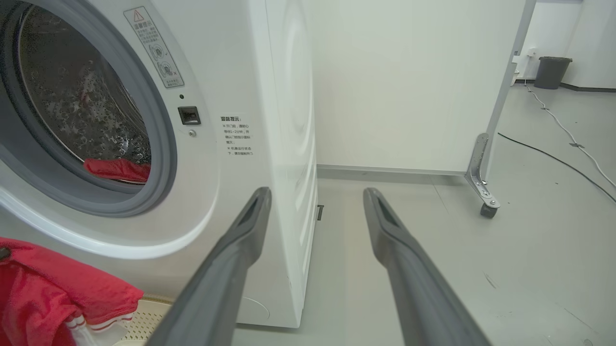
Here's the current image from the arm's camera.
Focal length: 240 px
<question>Tell me how far into the scene the spot at 552,283 sits, measured from the camera. Measure in inches. Just the number.</question>
<answer>20.8</answer>
<question>Can you tell how far the spot at 102,119 is from the camera? Measure in inches. Just the number.</question>
<answer>21.6</answer>
<question>I'd like the distance from the camera to the spot at 508,51. Measure in inches. Just the number.</question>
<answer>24.3</answer>
<question>How far into the scene is the spot at 294,113, counting from the camera? Measure in inches. Just the number.</question>
<answer>14.0</answer>
<question>Which is closer to where the photo was taken from, the spot at 558,151 or the spot at 145,272?</question>
<answer>spot at 145,272</answer>
<question>distance from camera to the spot at 540,64? Measure in inches. Just the number.</question>
<answer>83.7</answer>
<question>How much is the distance from the spot at 508,51 to the spot at 294,113? Measure in inches. Just the number.</question>
<answer>26.1</answer>
